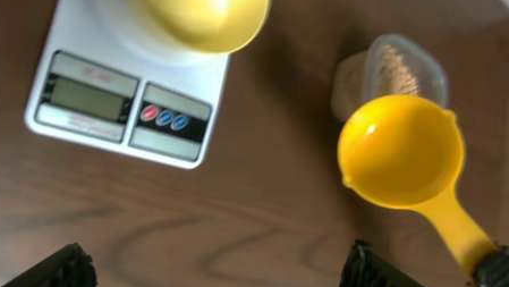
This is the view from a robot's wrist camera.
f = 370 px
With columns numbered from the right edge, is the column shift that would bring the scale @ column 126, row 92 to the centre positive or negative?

negative

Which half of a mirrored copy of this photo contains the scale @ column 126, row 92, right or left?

right

